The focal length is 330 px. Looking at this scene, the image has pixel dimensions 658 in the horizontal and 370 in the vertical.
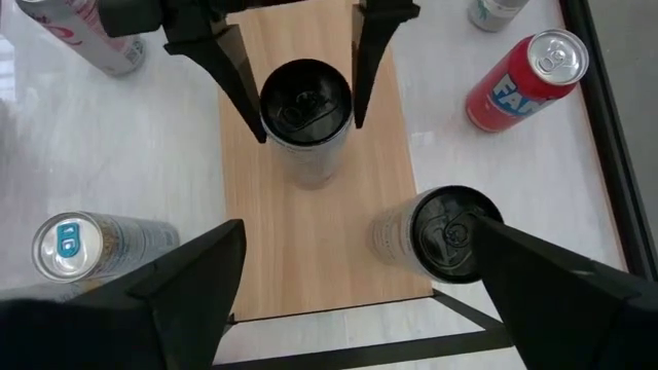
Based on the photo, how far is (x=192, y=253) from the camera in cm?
7.9

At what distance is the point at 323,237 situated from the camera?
337 millimetres

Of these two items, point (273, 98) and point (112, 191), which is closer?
point (273, 98)

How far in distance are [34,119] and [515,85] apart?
1.748 ft

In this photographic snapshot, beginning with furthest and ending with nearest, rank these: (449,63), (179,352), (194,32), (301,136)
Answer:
1. (449,63)
2. (301,136)
3. (194,32)
4. (179,352)

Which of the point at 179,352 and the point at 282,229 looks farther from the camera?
the point at 282,229

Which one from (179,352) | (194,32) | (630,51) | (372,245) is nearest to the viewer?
(179,352)

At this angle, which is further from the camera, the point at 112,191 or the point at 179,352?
the point at 112,191

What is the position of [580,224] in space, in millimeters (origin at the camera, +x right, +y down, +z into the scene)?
(297, 48, 393)

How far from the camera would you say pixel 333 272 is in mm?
331

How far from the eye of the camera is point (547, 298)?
78mm

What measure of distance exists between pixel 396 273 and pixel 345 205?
8.5 cm

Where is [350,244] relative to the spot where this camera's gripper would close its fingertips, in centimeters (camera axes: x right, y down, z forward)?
(0.9, 4.1, 22.7)

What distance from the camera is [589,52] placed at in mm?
416

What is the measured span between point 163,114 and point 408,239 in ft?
1.124

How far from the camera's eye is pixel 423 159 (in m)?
0.401

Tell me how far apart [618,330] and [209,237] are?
92 millimetres

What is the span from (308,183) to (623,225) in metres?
0.374

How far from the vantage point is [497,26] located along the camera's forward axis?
41.7 centimetres

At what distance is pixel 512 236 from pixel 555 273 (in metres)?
0.019

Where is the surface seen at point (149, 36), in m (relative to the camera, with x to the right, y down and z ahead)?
(-0.227, -0.186, 0.416)

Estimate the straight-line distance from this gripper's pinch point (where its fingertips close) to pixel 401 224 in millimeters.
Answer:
99

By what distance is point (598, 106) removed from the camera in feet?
1.336

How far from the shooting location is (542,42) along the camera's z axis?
0.977 feet

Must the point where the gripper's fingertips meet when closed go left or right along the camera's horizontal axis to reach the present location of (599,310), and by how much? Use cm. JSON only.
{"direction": "right", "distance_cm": 4.3}

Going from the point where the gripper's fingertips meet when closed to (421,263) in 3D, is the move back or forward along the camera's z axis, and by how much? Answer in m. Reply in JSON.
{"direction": "forward", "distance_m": 0.075}

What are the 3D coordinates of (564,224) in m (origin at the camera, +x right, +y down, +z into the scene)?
(0.278, 0.048, 0.393)
